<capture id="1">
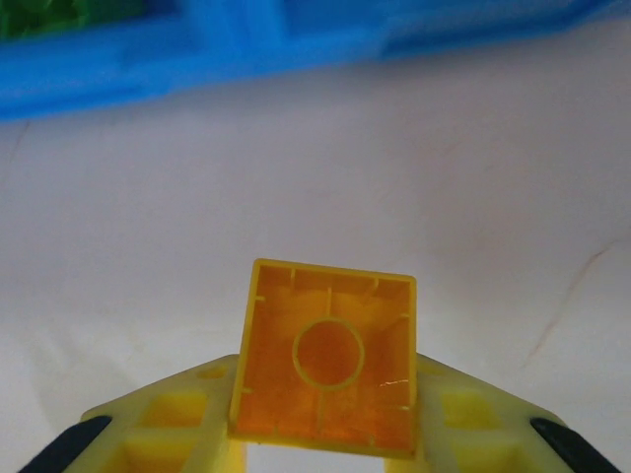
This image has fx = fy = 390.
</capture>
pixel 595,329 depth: 18.2 centimetres
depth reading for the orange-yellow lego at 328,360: 7.7 centimetres
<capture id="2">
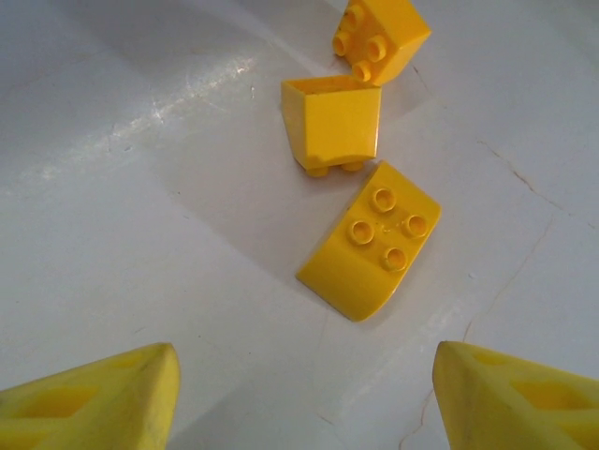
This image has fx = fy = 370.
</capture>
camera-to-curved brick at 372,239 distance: 13.4 centimetres
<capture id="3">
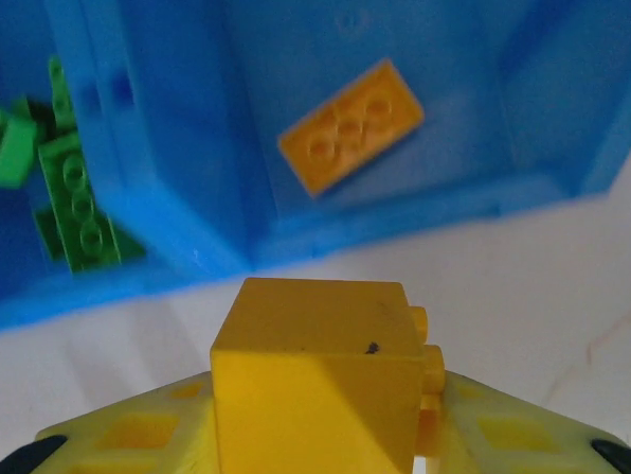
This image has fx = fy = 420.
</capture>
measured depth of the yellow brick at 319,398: 7.5 centimetres
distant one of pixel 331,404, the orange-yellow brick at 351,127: the orange-yellow brick at 351,127
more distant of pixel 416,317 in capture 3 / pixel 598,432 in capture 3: pixel 416,317 in capture 3
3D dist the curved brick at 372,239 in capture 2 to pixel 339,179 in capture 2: 3.8 centimetres
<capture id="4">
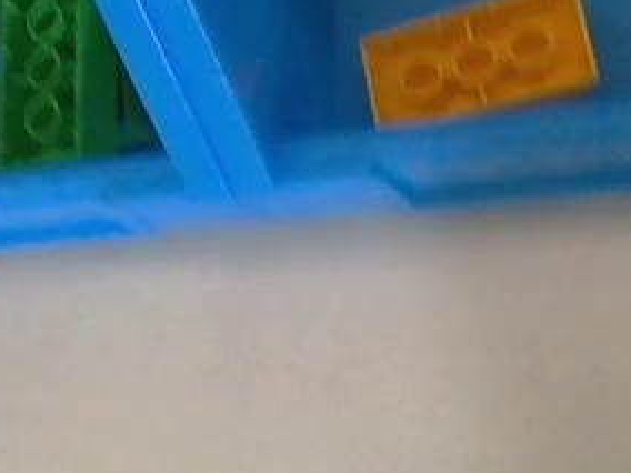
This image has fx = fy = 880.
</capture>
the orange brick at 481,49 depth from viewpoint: 25.9 centimetres
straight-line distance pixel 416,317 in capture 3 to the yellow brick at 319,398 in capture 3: 2.8 centimetres
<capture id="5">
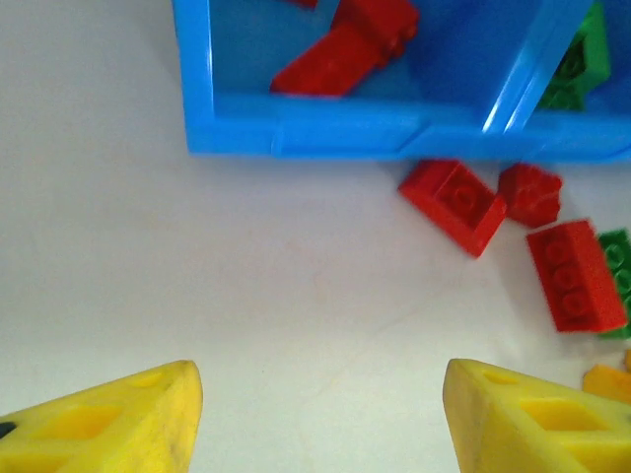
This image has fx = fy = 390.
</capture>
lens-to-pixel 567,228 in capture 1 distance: 17.5 centimetres
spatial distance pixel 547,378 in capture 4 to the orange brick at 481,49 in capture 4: 9.8 centimetres
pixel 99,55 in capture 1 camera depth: 12.1 centimetres
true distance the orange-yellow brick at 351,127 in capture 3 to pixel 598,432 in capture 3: 15.9 centimetres
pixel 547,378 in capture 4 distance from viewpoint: 25.5 centimetres
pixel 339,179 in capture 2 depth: 16.1 centimetres
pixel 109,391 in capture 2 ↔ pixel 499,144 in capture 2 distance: 19.3 centimetres
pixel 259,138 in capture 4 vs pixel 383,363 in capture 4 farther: pixel 383,363 in capture 4
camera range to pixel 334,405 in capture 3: 7.5 centimetres
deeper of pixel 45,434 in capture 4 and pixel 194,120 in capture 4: pixel 45,434 in capture 4
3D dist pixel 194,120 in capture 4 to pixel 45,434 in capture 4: 14.7 centimetres
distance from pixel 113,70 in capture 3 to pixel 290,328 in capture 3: 9.7 centimetres
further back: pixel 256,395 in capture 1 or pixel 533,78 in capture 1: pixel 533,78 in capture 1
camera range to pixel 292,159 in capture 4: 23.5 centimetres
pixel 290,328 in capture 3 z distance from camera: 8.0 centimetres
